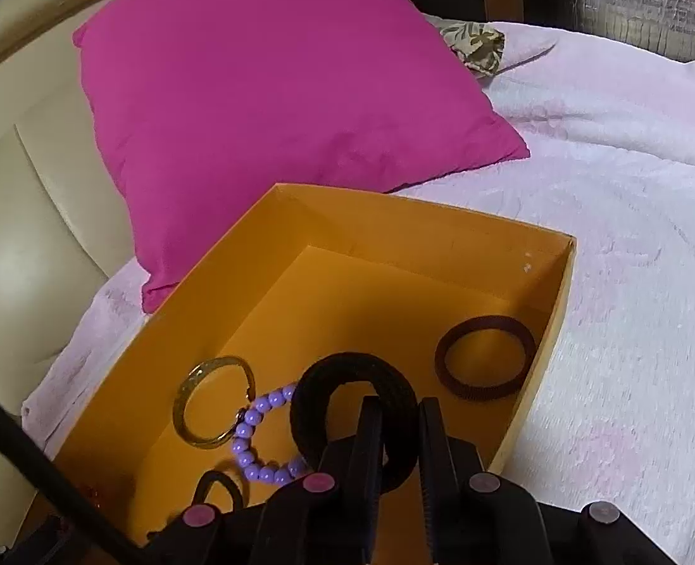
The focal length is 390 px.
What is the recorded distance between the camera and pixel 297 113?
0.283m

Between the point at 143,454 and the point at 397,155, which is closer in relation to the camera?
the point at 143,454

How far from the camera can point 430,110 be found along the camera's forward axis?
1.039 feet

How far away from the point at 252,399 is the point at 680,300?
28.1cm

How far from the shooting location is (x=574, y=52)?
14.83 inches

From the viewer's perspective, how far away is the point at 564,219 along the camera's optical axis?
0.265 metres

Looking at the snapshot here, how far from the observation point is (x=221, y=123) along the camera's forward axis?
27.3 cm

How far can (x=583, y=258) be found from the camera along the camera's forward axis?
0.231m

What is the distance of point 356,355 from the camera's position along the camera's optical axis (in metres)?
0.126

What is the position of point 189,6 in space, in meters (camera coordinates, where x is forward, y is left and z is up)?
(0.280, 0.159, 0.262)

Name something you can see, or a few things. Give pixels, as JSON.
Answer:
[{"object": "black hair tie", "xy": [354, 405]}]

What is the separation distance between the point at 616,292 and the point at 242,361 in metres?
0.245

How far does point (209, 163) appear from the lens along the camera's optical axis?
27.3 cm

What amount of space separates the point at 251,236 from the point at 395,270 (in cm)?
10.0

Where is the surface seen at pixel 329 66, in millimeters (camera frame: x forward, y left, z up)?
(293, 20, 182)

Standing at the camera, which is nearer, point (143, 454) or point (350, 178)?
point (143, 454)

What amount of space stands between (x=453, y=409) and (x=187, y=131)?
270 mm

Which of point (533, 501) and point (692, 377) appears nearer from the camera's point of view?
point (533, 501)
